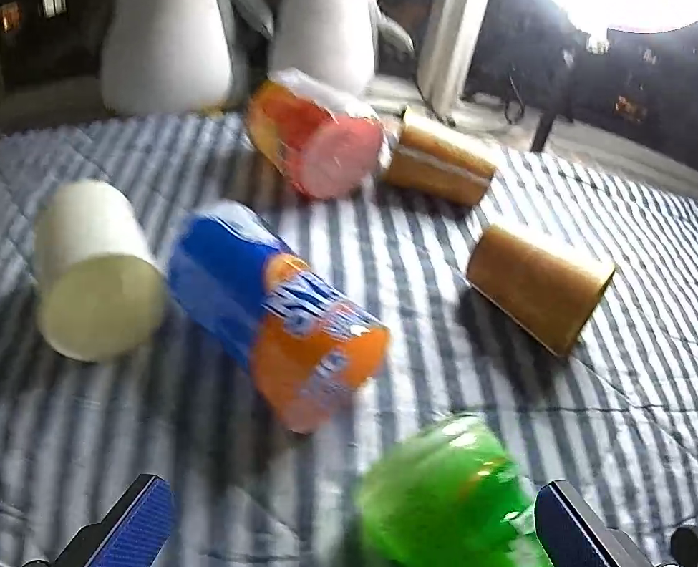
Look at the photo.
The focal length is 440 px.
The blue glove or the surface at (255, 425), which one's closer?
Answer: No blue glove visible.
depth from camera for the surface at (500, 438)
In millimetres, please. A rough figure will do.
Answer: 224 millimetres.
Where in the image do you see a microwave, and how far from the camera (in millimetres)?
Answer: No microwave in view.
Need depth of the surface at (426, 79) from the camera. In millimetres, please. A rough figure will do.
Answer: 537 millimetres.
